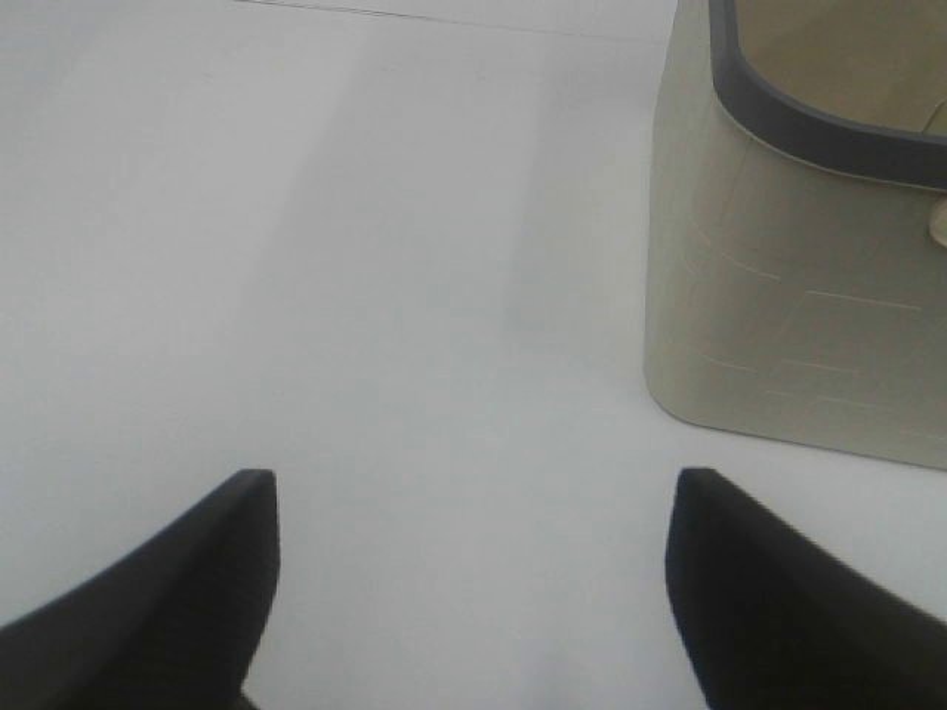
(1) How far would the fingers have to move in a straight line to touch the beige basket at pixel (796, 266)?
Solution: 24 cm
